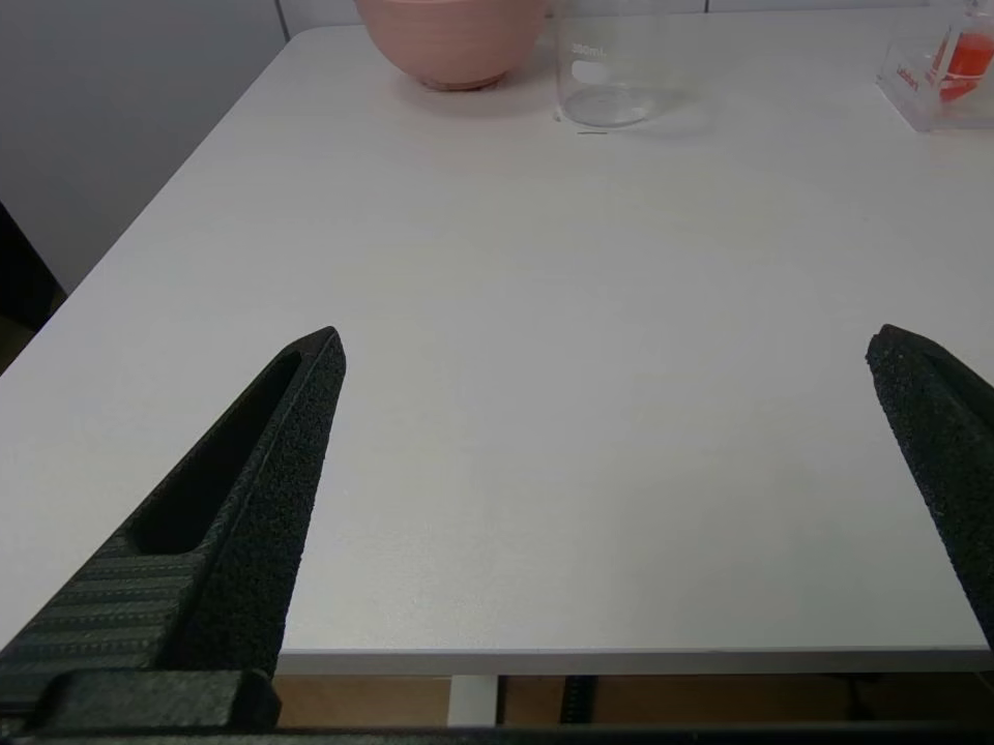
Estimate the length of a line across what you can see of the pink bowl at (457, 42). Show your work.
Real size: about 11.4 cm
Edges: (376, 45), (533, 45)
Size in the image = 533 - 376 = 157 px
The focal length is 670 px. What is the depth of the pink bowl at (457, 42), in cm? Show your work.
Depth = focal length * real size / size in the image = 670 * 11.4 / 157 = 48.6 cm
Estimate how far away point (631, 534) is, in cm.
23.5
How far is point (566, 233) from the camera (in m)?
0.367
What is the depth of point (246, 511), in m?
0.081
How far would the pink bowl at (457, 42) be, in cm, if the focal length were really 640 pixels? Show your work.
Depth = focal length * real size / size in the image = 640 * 11.4 / 157 = 46.5 cm
